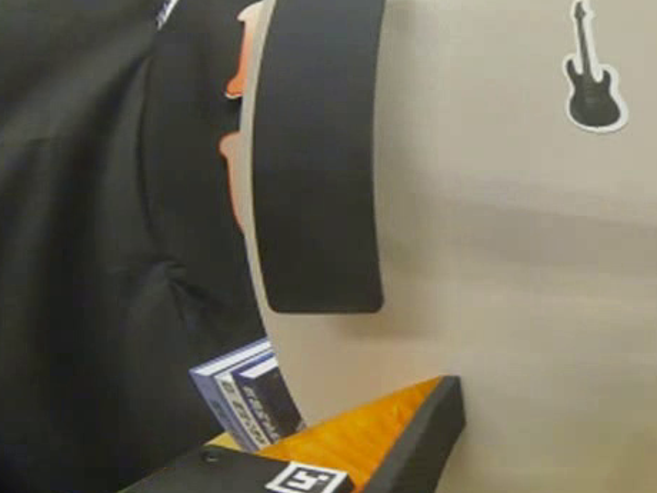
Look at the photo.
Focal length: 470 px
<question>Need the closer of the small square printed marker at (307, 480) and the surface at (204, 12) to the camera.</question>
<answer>Going with the small square printed marker at (307, 480).</answer>
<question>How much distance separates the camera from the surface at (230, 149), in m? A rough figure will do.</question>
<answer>It's 0.99 metres away.</answer>
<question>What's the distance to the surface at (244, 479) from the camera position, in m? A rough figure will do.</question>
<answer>I'd say 0.09 metres.</answer>
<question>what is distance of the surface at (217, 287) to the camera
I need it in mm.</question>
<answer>It's 1081 millimetres away.</answer>
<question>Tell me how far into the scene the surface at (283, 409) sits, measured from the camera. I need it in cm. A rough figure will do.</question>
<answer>About 56 centimetres from the camera.</answer>
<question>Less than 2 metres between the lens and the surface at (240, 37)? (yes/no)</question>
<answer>yes</answer>
